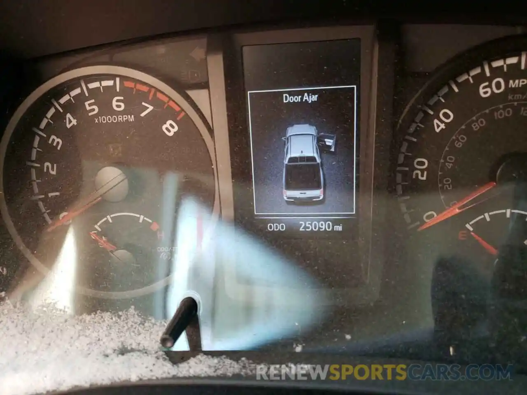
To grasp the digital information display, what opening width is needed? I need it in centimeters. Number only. 4.9
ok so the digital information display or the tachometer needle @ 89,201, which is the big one digital information display
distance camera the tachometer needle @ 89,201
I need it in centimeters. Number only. 41.0
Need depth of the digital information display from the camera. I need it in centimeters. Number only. 38.6
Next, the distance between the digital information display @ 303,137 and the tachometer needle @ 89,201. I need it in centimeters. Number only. 10.8
